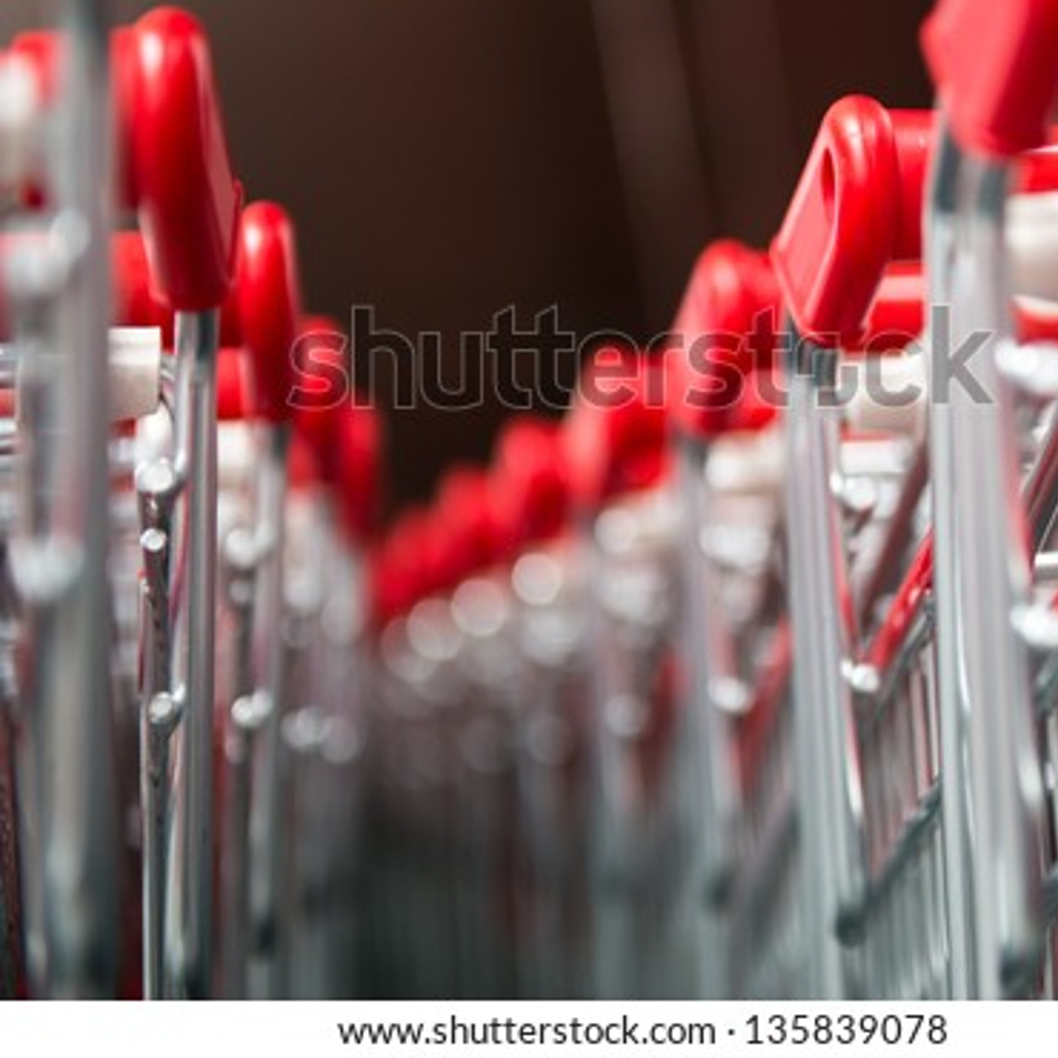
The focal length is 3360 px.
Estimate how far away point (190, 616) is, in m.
1.52
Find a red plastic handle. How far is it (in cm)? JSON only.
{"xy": [870, 218], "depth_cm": 139.7}
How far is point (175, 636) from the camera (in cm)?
152.6
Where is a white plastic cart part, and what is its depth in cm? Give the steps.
Location: (132, 373)
Opposite edges: (130, 418), (135, 327)
Size in the image = sqrt((135 - 130)^2 + (418 - 327)^2) = 91 px
Real size: about 3.9 cm
Depth = focal length * real size / size in the image = 3360 * 3.9 / 91 = 144.0 cm
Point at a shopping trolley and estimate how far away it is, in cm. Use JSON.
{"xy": [967, 275], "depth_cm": 125.6}
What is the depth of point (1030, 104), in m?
1.17
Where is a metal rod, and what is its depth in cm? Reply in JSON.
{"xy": [72, 536], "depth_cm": 115.7}
